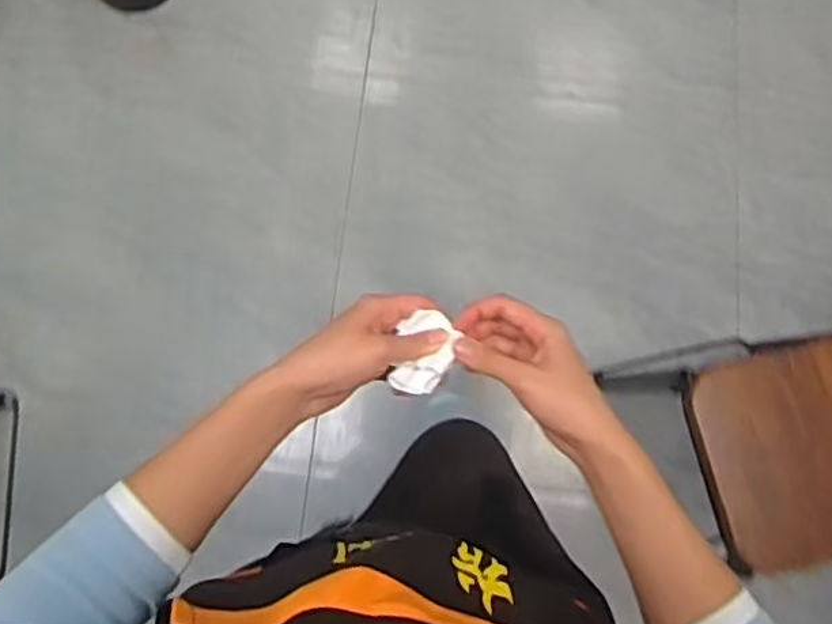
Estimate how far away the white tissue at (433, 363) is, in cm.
52.4
